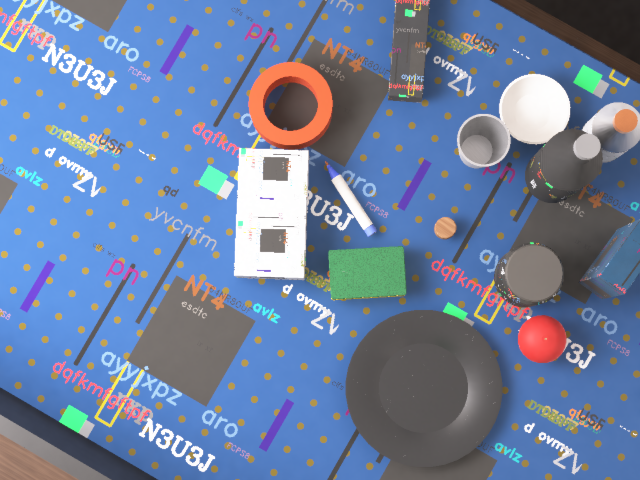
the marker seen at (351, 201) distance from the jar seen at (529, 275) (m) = 0.28
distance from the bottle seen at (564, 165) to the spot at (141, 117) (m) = 0.61
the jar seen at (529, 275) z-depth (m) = 1.99
